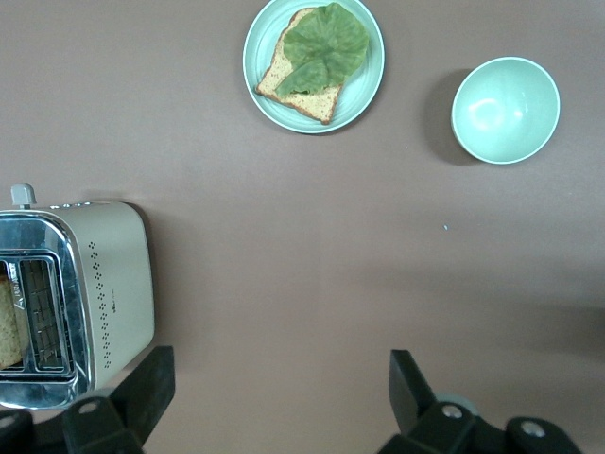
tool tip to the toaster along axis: 10.2 inches
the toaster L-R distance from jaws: left by 10.1 inches
